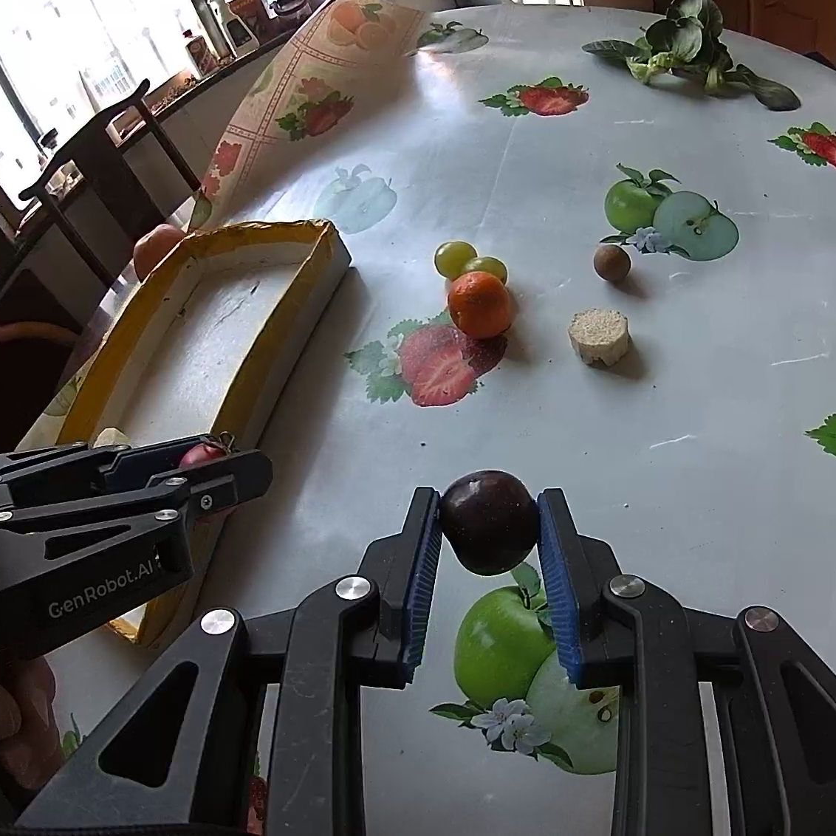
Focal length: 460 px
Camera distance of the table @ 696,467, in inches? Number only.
7
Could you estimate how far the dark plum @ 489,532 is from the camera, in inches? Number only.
4
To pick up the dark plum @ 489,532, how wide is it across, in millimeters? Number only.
24
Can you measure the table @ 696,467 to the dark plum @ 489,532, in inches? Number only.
5
